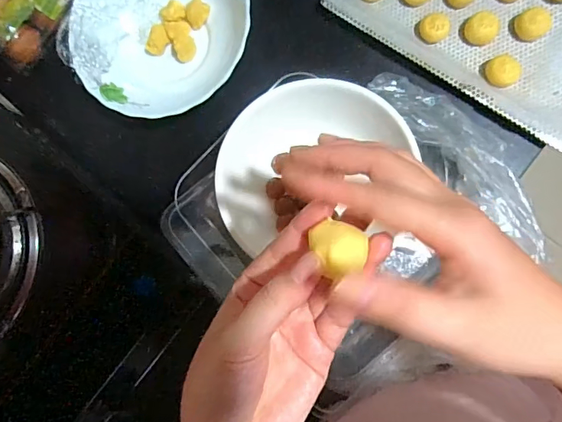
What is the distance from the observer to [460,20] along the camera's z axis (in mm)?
471

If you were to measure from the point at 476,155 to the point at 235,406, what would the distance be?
30.3 centimetres

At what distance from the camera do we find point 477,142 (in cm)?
41.2

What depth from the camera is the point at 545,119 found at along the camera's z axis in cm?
44.5

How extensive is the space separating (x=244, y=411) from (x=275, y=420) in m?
0.020

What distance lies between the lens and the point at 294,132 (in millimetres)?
409

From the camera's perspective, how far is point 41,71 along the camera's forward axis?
496 millimetres

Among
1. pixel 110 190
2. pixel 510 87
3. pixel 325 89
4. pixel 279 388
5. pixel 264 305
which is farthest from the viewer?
pixel 110 190

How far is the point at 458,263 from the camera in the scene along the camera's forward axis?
20.4cm

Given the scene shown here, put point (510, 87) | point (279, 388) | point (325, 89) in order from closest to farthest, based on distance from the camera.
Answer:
point (279, 388) → point (325, 89) → point (510, 87)

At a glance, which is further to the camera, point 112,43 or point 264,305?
point 112,43

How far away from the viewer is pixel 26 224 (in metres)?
0.411

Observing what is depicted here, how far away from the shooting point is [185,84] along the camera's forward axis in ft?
1.578

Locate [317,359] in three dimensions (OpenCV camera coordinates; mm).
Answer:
(20, 81, 255)

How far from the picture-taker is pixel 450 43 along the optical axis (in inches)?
18.41

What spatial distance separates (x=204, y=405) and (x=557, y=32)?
0.473 metres

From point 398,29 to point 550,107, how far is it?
0.164 meters

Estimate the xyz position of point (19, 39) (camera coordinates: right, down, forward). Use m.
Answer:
(-0.291, -0.190, 0.472)

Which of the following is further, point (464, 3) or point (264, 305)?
point (464, 3)

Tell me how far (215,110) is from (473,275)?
1.438ft

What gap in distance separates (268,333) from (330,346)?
4.8cm

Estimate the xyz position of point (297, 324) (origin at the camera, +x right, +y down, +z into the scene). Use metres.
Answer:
(0.009, 0.064, 0.260)
